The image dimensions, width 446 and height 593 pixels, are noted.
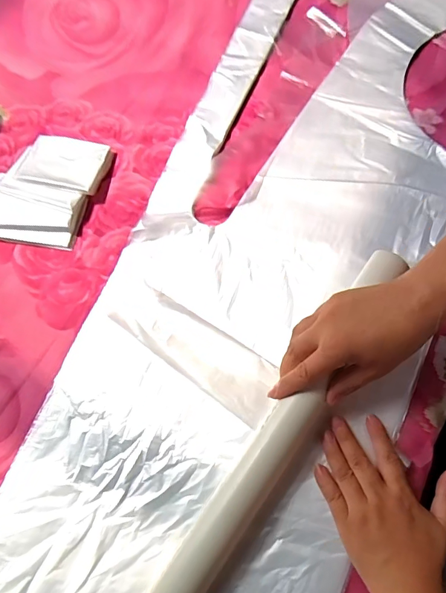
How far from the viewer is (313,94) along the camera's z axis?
46.0cm

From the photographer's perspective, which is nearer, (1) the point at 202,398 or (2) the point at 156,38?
(1) the point at 202,398

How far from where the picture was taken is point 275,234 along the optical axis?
16.32 inches

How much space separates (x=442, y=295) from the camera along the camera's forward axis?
26.7cm

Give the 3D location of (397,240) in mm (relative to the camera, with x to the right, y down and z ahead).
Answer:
(174, -52, 392)

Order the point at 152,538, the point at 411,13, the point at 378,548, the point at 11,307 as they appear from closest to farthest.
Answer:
1. the point at 378,548
2. the point at 152,538
3. the point at 11,307
4. the point at 411,13

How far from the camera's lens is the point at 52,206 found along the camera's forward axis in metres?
0.452

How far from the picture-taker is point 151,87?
0.506m

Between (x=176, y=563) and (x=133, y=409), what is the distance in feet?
0.454

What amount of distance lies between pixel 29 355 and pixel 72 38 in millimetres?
361

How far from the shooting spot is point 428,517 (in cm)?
27.7

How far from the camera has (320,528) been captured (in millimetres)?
300

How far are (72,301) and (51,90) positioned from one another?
25.0cm

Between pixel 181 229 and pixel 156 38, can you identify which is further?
pixel 156 38

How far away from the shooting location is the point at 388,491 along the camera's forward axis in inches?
11.29

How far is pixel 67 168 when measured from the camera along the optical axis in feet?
1.516

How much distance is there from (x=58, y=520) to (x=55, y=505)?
0.53 inches

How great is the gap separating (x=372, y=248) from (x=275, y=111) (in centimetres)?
18.7

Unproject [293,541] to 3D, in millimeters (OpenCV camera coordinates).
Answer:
(59, 209, 300)

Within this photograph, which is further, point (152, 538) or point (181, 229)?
point (181, 229)

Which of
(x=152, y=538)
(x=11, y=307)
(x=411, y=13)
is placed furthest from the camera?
(x=411, y=13)

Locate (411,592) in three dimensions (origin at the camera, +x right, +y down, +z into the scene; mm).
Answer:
(139, 219, 241)

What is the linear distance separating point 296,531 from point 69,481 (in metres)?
0.205
